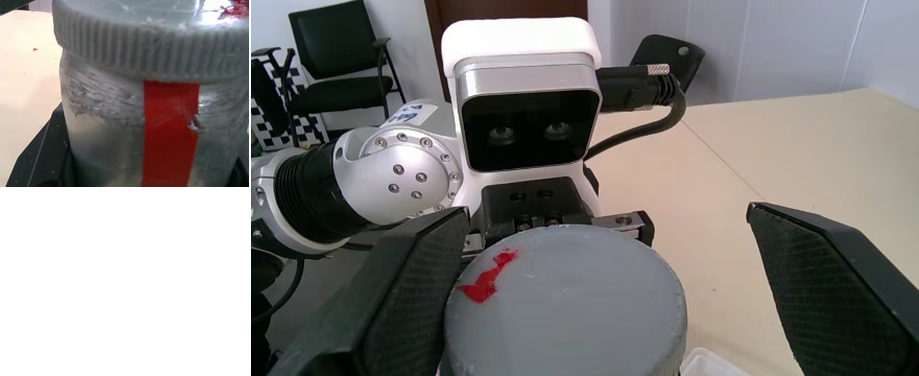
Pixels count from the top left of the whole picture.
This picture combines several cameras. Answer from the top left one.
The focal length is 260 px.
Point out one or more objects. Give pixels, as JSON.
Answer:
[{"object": "jar", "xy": [155, 171]}]

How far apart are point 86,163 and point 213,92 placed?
33 millimetres

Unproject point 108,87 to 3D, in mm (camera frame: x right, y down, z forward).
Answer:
(-3, -1, 54)

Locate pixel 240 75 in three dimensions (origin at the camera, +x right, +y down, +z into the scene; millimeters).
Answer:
(24, -4, 54)

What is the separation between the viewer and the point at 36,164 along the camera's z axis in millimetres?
61

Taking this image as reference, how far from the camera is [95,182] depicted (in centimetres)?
6.2

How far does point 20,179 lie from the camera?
0.192 ft

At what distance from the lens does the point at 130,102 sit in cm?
5.3

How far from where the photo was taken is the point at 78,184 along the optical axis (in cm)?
6.8

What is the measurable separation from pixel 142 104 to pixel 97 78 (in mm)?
11

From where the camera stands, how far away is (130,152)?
0.183 ft

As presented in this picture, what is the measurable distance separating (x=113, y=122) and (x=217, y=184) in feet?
0.099

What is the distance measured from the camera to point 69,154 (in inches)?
2.54

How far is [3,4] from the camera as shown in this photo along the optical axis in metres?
0.070
